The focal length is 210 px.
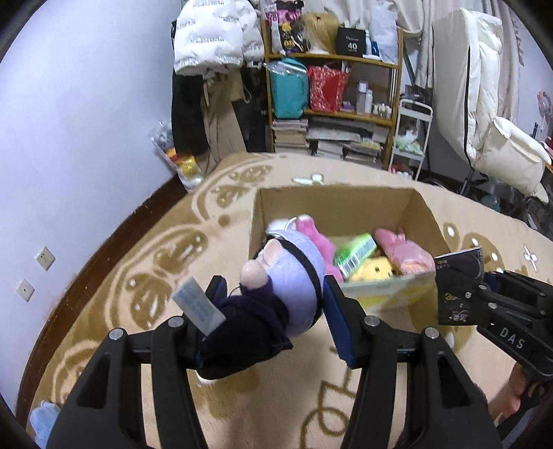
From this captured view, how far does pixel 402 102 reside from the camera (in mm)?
790

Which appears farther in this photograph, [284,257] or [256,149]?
[256,149]

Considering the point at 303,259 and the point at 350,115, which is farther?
the point at 350,115

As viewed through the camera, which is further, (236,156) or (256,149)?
(256,149)

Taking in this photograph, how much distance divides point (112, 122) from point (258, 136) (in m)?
0.835

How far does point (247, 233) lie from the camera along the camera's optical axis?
14.74 inches

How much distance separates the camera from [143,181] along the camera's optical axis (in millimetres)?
1052

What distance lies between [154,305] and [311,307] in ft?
0.954

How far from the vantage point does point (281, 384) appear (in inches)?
7.99

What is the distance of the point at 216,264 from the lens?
333 millimetres

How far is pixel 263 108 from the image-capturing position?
110.1 cm

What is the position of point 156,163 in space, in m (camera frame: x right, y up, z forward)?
(-0.696, 0.370, 1.088)

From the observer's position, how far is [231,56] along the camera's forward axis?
0.648 meters

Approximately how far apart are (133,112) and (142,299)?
1025 millimetres

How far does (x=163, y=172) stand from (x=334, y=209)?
1196 mm

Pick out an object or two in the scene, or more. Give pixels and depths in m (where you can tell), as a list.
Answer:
- crowded wooden shelf [359,116]: 0.957 m
- plush doll [287,276]: 0.109 m
- white padded chair [490,120]
- lilac wall [86,120]
- yellow plush [373,267]: 0.266 m
- white cart [411,138]: 0.912 m

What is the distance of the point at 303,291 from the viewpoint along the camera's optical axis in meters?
0.108

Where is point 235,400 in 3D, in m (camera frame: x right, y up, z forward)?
(-0.044, -0.204, 0.184)
